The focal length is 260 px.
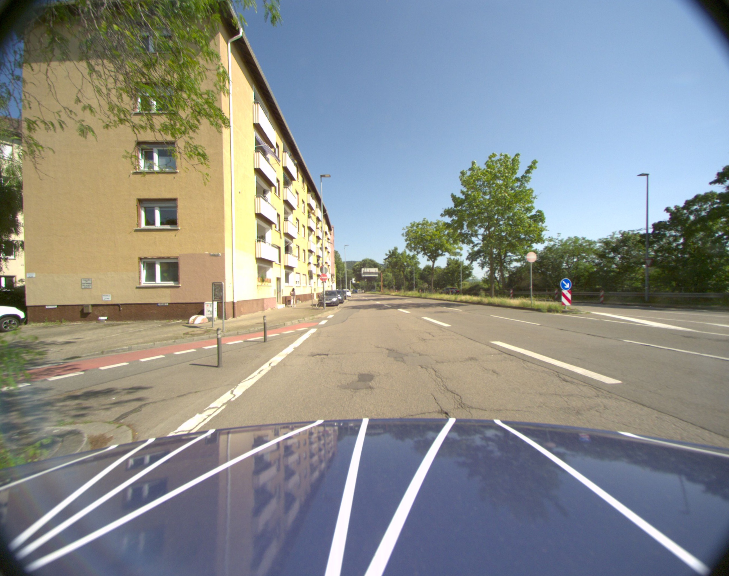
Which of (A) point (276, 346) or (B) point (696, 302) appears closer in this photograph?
(A) point (276, 346)

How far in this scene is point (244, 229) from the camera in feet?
47.9

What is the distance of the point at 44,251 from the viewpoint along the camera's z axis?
12.3 metres

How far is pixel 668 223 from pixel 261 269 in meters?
31.9

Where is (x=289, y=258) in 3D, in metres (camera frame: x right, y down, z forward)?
(-6.48, -2.76, 21.67)

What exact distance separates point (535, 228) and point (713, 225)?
14225 mm

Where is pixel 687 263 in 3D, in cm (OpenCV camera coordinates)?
(2380, -201, 1894)

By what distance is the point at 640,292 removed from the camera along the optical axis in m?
21.1

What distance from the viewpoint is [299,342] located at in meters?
8.28

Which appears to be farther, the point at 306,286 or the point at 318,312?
the point at 306,286

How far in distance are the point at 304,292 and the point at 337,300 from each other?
7.74 m

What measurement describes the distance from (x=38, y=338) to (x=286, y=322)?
8.72 metres

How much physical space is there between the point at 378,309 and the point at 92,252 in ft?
52.5

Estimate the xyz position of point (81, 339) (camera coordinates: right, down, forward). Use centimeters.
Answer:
(-1021, 173, 919)

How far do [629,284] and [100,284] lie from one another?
125 ft

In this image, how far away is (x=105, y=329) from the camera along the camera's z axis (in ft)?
36.1

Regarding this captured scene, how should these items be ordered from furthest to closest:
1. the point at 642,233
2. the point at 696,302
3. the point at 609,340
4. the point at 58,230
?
the point at 642,233
the point at 696,302
the point at 58,230
the point at 609,340

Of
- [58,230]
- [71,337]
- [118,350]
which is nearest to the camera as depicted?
[118,350]

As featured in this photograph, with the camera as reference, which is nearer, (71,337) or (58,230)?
(71,337)

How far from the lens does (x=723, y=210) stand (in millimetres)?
15682

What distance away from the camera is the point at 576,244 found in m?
27.2

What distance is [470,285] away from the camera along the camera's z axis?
185ft

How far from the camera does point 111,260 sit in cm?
1229
